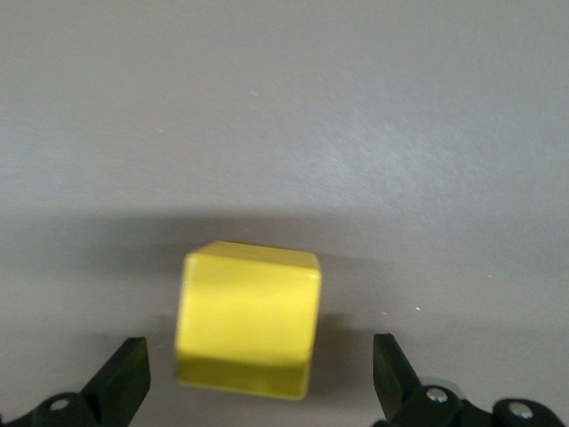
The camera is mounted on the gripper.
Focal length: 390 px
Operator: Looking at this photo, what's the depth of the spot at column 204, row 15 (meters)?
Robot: around 0.179 meters
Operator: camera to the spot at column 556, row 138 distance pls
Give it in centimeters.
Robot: around 17.4 centimeters
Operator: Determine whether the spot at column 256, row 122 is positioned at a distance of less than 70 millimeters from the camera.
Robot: nope
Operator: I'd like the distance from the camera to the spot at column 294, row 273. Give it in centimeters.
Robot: around 13.9 centimeters
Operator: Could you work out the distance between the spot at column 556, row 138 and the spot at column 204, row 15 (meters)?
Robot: around 0.172 meters
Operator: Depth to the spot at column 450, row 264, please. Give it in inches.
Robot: around 6.9 inches
